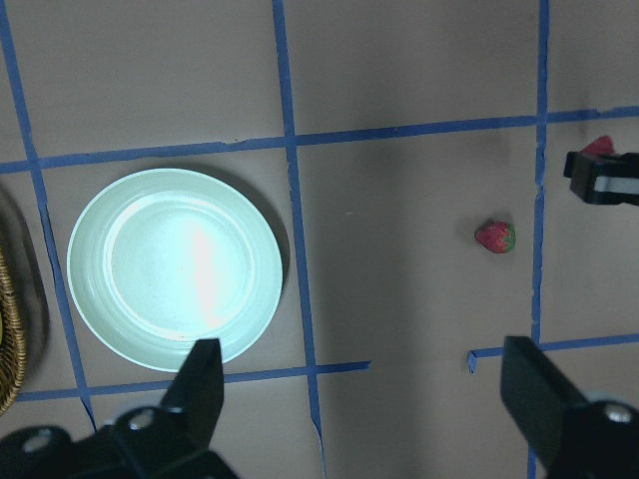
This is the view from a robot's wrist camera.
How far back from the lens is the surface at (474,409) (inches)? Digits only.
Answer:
20.0
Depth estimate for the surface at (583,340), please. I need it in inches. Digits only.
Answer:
19.5
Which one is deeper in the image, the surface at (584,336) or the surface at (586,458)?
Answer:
surface at (584,336)
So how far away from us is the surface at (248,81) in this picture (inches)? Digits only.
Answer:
16.4
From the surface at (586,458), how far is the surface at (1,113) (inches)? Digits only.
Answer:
19.6
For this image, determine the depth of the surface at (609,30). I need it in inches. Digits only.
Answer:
16.6
